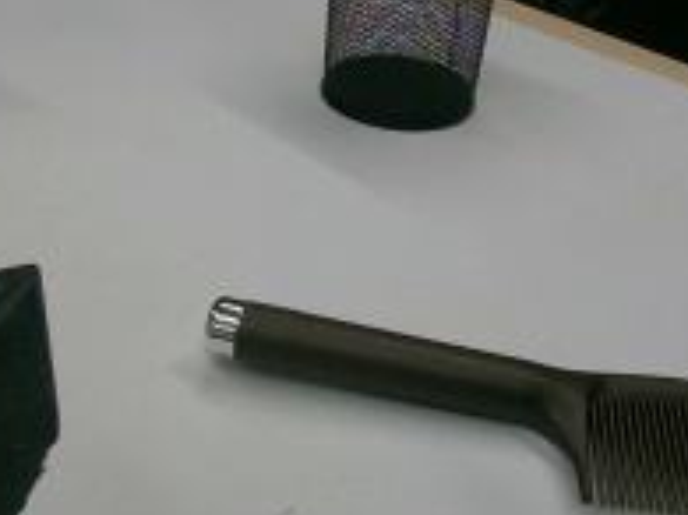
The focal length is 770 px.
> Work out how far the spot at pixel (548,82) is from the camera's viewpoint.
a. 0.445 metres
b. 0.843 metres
a
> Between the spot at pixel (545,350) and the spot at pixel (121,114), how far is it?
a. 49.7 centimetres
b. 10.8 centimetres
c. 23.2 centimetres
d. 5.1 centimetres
c
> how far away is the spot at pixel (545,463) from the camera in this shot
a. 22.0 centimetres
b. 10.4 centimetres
a
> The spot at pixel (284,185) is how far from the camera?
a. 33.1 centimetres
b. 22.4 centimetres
a
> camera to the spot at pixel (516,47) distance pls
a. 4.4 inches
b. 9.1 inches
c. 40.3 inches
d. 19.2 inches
d
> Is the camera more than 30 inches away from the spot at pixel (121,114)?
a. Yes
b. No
b
